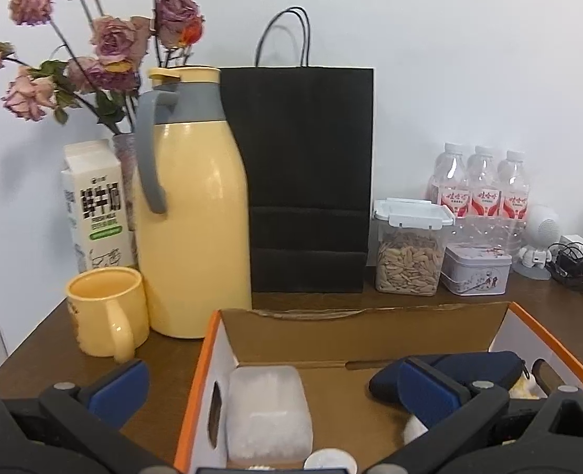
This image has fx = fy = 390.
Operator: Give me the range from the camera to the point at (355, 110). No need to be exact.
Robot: about 20 in
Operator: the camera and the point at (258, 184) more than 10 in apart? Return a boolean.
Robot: true
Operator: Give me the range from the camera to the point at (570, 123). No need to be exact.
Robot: about 24 in
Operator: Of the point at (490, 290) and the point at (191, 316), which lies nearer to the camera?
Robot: the point at (191, 316)
